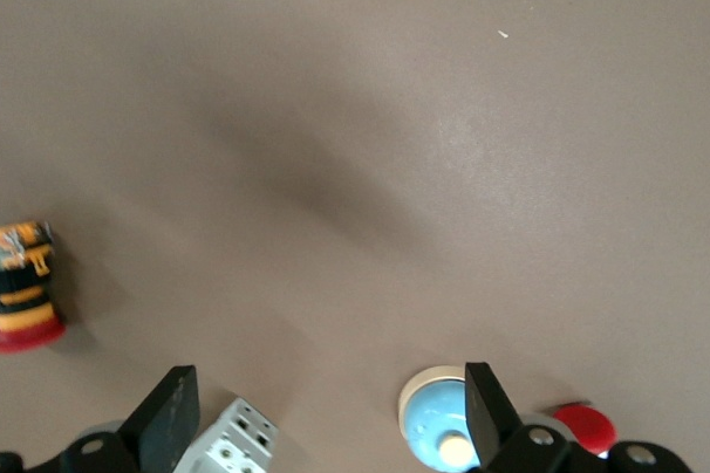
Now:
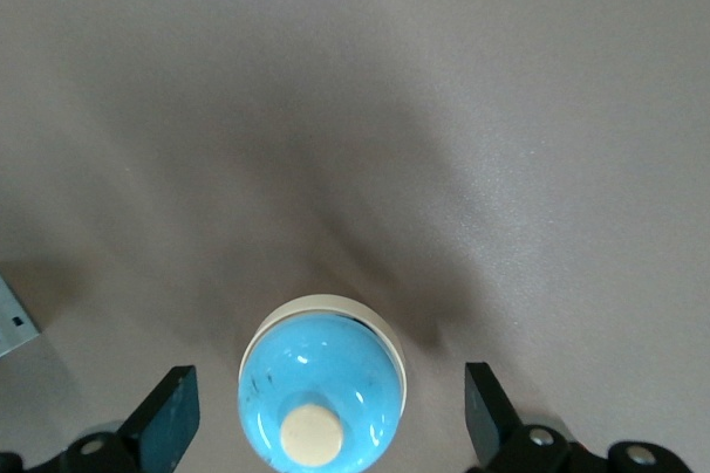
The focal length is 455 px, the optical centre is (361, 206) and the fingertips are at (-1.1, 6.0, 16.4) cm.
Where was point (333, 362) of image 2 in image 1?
[453, 410]
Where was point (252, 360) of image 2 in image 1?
[410, 418]
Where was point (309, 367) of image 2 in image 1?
[442, 415]
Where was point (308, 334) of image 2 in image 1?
[435, 397]
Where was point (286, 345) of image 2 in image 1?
[426, 407]
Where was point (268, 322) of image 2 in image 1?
[408, 392]
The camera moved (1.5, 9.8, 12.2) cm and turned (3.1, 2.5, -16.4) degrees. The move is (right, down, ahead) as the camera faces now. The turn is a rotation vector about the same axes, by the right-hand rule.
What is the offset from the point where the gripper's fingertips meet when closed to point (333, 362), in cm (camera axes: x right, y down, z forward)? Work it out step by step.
In image 1: (453, 410)
Lens distortion: small
Corrected for the turn = (453, 410) rotated by (-3.1, -2.5, 16.4) degrees = (369, 454)
Disparity in y = 454 - 362 = 92 px
Pixels from centre = 454 - 206 = 248 px
Depth = (focal length × move down - pixels from centre × move ahead) / disparity = (455 × 9.8 - 248 × 12.2) / 92 = (4459 - 3025.6) / 92 = 1433.4 / 92 = 15.6 cm
Right of the camera = (x - centre x) × depth / focal length = (333 - 361) × 15.6 / 455 = -1.0 cm
Down from the camera = (y - centre y) × depth / focal length = (362 - 206) × 15.6 / 455 = 5.3 cm
Offset = (right, down, depth) - fingertips = (-1.0, 5.3, 15.6) - (-1.1, 6.0, 16.4) = (0.1, -0.7, -0.8) cm
Between the fingers? yes
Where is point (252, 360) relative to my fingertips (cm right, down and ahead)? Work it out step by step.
In image 1: (410, 418)
Lens distortion: small
Corrected for the turn = (410, 418) rotated by (-3.1, -2.5, 16.4) degrees = (324, 451)
Disparity in y = 451 - 360 = 91 px
Pixels from centre = 451 - 206 = 245 px
Depth = (focal length × move down - pixels from centre × move ahead) / disparity = (455 × 9.8 - 245 × 12.2) / 91 = (4459 - 2989) / 91 = 1470 / 91 = 16.2 cm
Right of the camera = (x - centre x) × depth / focal length = (252 - 361) × 16.2 / 455 = -3.9 cm
Down from the camera = (y - centre y) × depth / focal length = (360 - 206) × 16.2 / 455 = 5.5 cm
Offset = (right, down, depth) - fingertips = (-3.9, 5.5, 16.2) - (-1.1, 6.0, 16.4) = (-2.8, -0.5, -0.2) cm
Between the fingers? maybe
